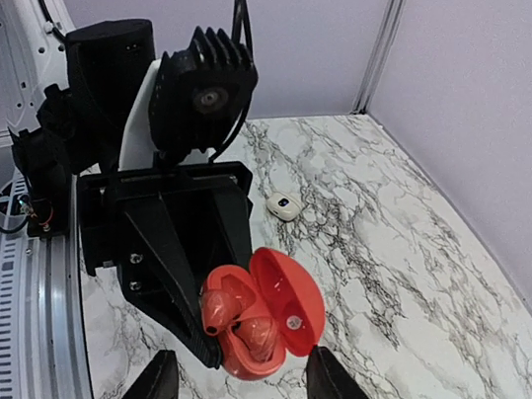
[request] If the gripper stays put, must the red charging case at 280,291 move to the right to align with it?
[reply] no
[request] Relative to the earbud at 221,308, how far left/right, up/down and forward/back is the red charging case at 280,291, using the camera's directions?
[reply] right: 2.3 cm, up: 0.4 cm, forward: 0.7 cm
